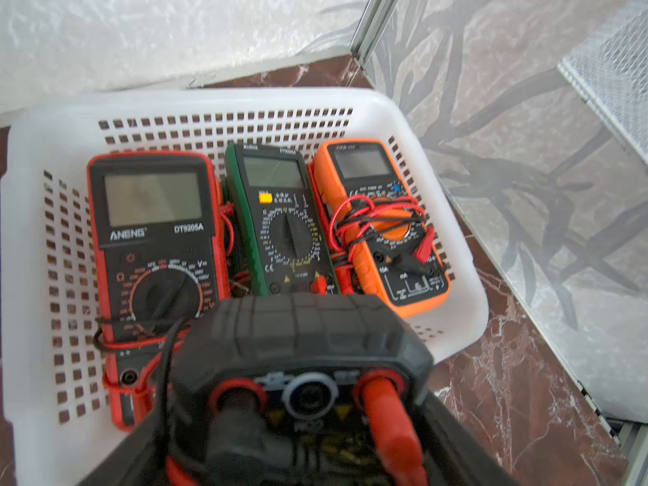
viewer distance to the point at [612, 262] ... 40.0 cm
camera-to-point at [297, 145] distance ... 32.0 cm
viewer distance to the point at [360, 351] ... 6.7 cm
